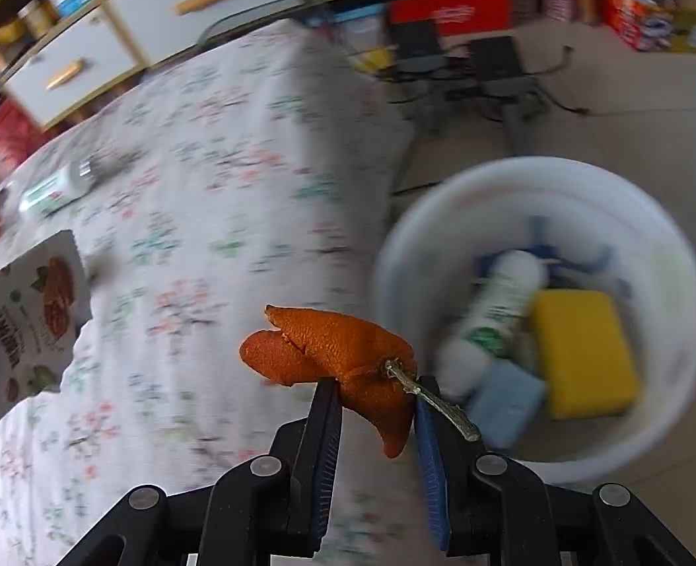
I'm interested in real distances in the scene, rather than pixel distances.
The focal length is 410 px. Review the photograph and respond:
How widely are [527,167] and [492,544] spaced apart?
0.730 ft

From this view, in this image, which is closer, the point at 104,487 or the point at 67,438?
the point at 104,487

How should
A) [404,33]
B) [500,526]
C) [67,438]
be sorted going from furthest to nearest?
[404,33] → [67,438] → [500,526]

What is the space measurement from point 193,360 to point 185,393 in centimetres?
2.0

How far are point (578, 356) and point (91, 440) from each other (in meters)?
0.318

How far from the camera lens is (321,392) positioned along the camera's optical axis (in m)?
0.109

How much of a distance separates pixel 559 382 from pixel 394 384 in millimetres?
159

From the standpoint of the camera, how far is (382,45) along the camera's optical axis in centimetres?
80.1

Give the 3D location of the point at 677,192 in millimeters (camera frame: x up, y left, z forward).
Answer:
(153, -539, 497)

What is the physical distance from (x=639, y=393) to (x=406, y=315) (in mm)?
160

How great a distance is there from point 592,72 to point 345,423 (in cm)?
86.3

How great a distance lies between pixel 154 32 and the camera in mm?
668

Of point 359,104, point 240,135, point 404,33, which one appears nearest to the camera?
point 240,135

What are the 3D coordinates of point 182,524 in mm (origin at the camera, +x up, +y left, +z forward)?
(-47, 34, 66)

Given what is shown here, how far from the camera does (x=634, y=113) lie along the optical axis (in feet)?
1.927

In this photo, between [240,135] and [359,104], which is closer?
[240,135]

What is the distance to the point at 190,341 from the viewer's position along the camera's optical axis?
0.732 feet

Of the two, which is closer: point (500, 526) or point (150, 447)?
point (500, 526)

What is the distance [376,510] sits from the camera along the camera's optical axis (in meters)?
0.158

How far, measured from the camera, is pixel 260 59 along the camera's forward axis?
13.71 inches

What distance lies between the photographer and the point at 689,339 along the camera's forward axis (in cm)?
15.4

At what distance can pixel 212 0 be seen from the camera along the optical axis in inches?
24.35

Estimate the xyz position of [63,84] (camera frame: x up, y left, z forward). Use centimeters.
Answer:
(47.8, 70.2, 72.4)
